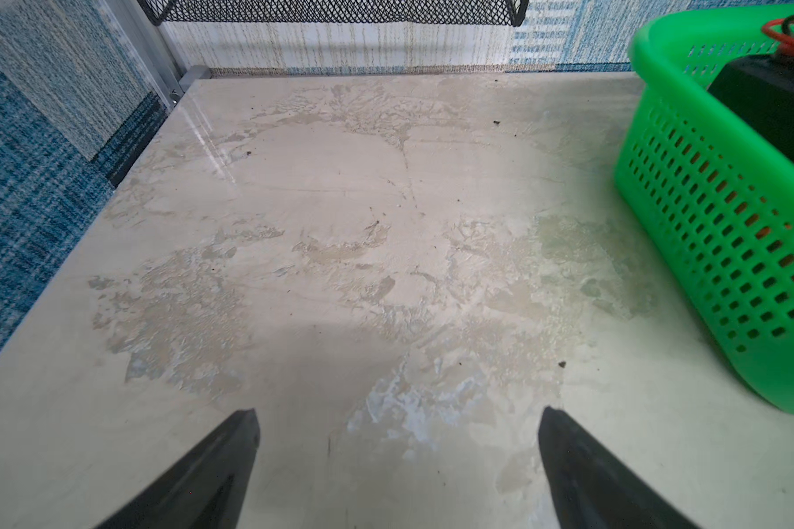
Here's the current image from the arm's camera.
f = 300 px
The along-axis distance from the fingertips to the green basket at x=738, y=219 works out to 7.8cm.
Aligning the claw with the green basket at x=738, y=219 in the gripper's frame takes 17.1cm to the right and 3.6cm up.
